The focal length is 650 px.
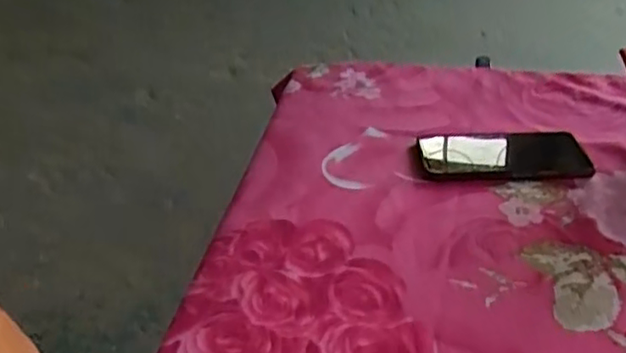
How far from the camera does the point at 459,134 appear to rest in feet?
2.226

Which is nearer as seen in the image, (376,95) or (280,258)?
(280,258)

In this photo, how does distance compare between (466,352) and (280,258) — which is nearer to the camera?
(466,352)

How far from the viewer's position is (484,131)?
2.211 ft

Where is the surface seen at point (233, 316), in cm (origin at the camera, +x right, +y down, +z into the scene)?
(-5.9, 10.4, 48.2)

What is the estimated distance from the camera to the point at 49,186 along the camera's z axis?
159.2 cm

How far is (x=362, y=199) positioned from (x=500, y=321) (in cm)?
17.4

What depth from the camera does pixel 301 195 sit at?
23.59 inches

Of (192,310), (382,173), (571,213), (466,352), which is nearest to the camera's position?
(466,352)

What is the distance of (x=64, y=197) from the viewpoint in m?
1.621

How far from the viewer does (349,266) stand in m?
0.523

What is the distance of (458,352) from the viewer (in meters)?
0.447

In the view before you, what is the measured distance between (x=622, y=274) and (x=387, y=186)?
0.210 metres

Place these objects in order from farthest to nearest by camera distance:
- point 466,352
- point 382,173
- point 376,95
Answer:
point 376,95 > point 382,173 > point 466,352

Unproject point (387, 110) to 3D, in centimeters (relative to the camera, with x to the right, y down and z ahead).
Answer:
(8.2, -7.2, 71.3)

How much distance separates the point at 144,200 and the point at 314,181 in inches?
45.96

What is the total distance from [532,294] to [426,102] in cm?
29.6

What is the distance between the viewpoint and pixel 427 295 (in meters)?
0.489

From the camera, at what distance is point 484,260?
518mm

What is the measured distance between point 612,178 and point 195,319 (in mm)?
396

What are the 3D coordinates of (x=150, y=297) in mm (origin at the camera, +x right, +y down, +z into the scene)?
(-325, 242, 1297)

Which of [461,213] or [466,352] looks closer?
[466,352]

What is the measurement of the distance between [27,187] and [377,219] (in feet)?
4.221
